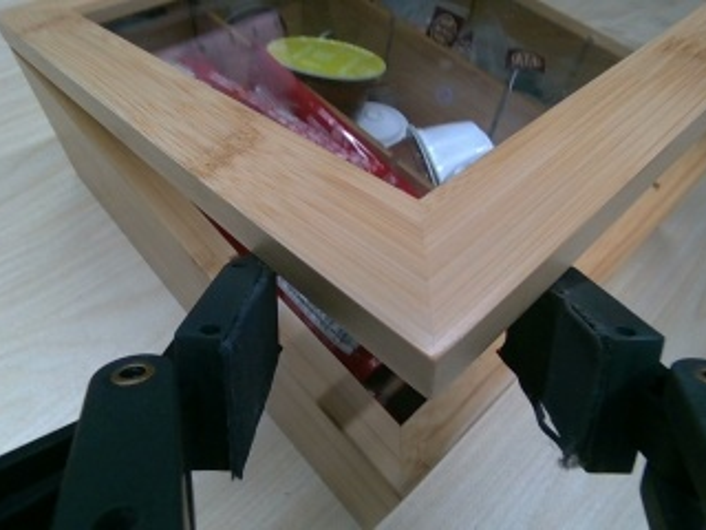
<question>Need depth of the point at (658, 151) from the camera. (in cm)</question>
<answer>9.3 centimeters</answer>
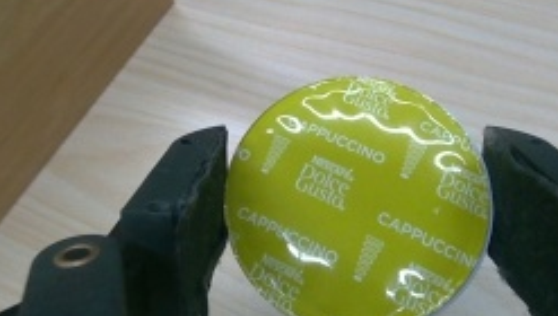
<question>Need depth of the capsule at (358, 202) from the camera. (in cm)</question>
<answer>8.2 centimeters</answer>
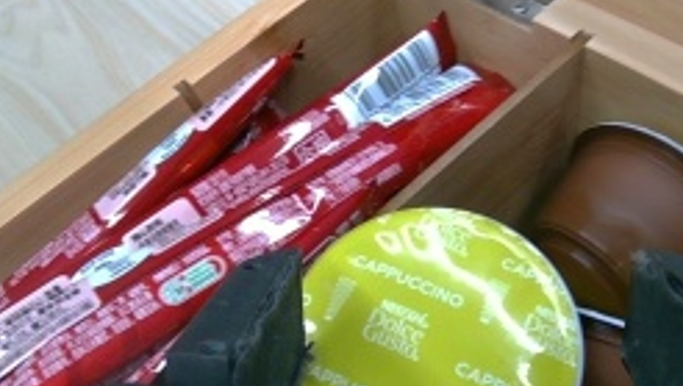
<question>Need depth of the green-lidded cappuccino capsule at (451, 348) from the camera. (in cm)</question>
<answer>10.3 centimeters</answer>
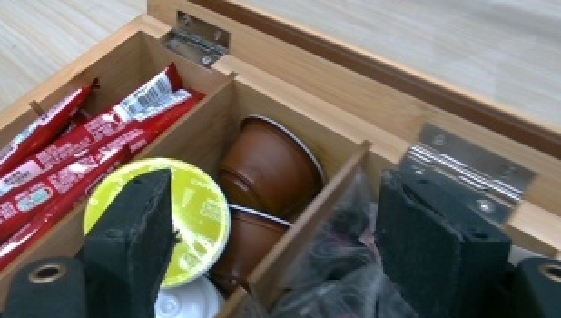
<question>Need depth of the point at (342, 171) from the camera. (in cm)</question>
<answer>14.8 centimeters</answer>
